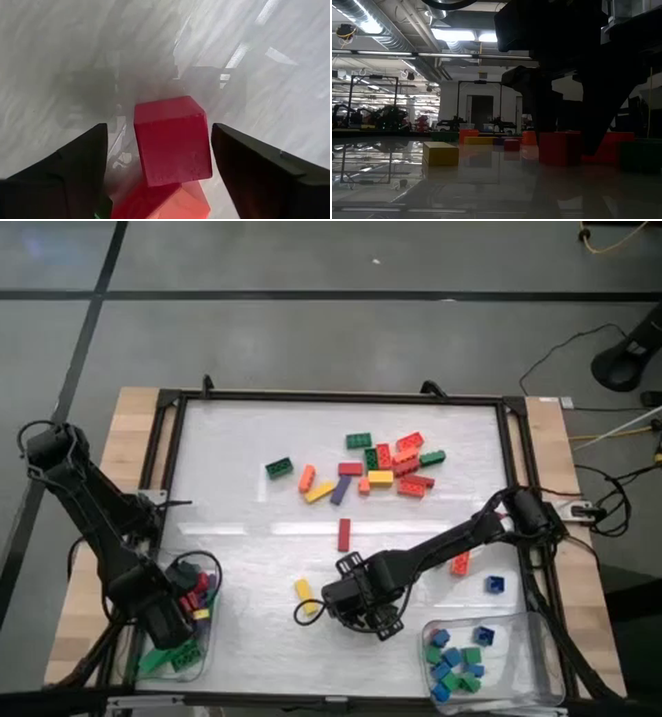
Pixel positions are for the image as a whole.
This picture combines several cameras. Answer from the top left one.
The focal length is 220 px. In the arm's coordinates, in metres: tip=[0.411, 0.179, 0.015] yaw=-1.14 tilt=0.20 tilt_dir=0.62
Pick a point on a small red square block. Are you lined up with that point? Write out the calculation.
Small red square block: at (172, 149)
Going straight down, the gripper lands at: (157, 135)
Offset right in the image ≈ 0.005 m
Offset up in the image ≈ 0.000 m
Image right, in the arm's axes = (cos(yaw), sin(yaw)) = (cos(-1.14), sin(-1.14)) = (0.418, -0.909)
Image up, in the arm's axes = (-sin(yaw), cos(yaw)) = (0.909, 0.418)
Move = offset right × image right + offset up × image up = 0.005 × (0.418, -0.909) + 0.000 × (0.909, 0.418) = (0.002, -0.005) m
New position = tip + move = (0.411, 0.179) + (0.002, -0.005) = (0.413, 0.174) m
Length of the move = √(0.002² + (-0.005)²) = 0.005 m
Lined up (within 0.02 m)? 0.005 < 0.02, so yes
